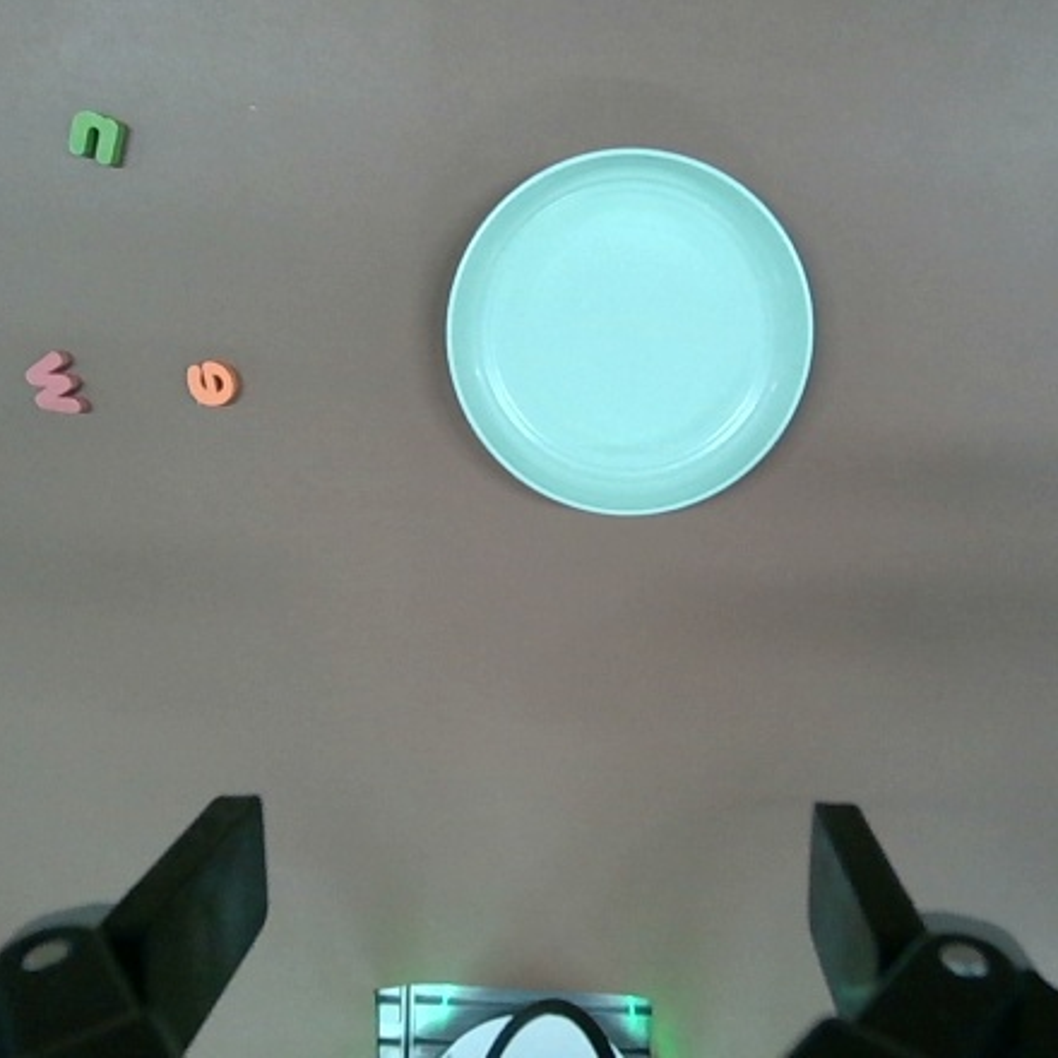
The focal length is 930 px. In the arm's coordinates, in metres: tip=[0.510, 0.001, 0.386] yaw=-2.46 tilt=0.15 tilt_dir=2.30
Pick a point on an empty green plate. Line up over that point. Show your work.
Empty green plate: at (631, 333)
Spot straight below the gripper: (577, 415)
Offset right in the image ≈ 0.031 m
Offset up in the image ≈ 0.047 m
Image right, in the arm's axes = (cos(yaw), sin(yaw)) = (cos(-2.46), sin(-2.46)) = (-0.777, -0.630)
Image up, in the arm's axes = (-sin(yaw), cos(yaw)) = (0.630, -0.777)
Move = offset right × image right + offset up × image up = 0.031 × (-0.777, -0.630) + 0.047 × (0.630, -0.777) = (0.006, -0.056) m
Target = tip + move = (0.510, 0.001) + (0.006, -0.056) = (0.516, -0.055) m
Length of the move = √(0.006² + (-0.056)²) = 0.056 m
Lined up already (within 0.02 m)? 0.056 ≥ 0.02, so no
